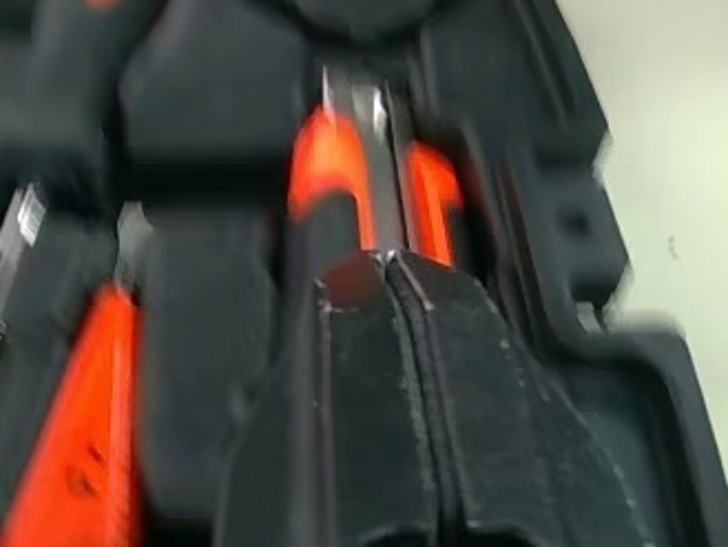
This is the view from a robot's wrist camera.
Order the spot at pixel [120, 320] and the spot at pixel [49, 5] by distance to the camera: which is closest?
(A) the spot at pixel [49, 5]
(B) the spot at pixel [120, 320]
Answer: (B) the spot at pixel [120, 320]
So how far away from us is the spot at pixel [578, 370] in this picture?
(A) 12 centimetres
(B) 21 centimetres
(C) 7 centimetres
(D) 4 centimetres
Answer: (A) 12 centimetres
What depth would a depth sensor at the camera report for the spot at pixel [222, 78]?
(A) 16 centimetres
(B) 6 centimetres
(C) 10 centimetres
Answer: (A) 16 centimetres
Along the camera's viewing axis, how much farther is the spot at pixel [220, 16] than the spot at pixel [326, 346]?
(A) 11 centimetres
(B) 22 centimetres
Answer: (A) 11 centimetres
